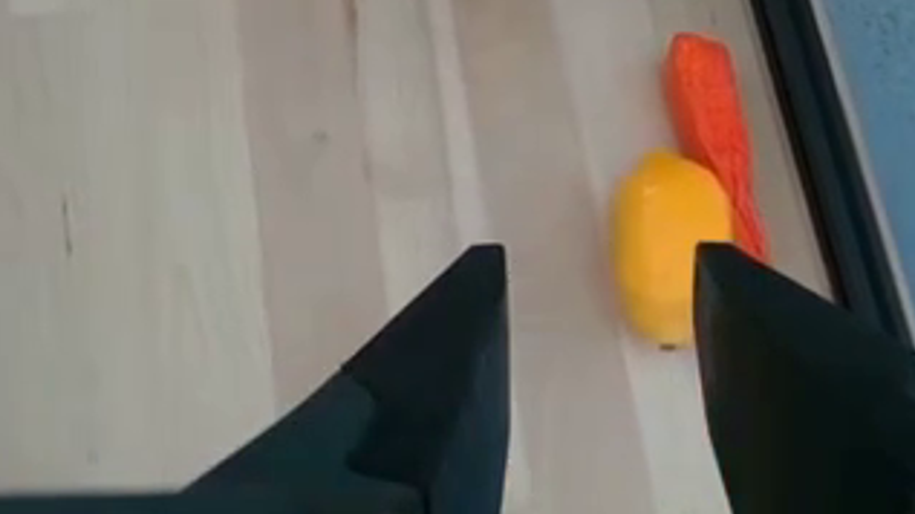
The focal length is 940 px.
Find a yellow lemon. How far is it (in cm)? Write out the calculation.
Pixel: (673, 212)
Opposite edges: (632, 324), (692, 162)
Apparent size = sqrt((692 - 632)**2 + (324 - 162)**2) = 173 px
True size ~ 7.0 cm
Distance from the camera = focal length * true size / apparent size = 940 * 7.0 / 173 = 38.0 cm
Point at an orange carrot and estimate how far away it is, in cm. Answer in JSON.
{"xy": [699, 73], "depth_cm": 40.5}
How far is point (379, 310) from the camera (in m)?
0.382
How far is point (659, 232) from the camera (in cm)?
37.0
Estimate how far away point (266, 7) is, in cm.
41.7
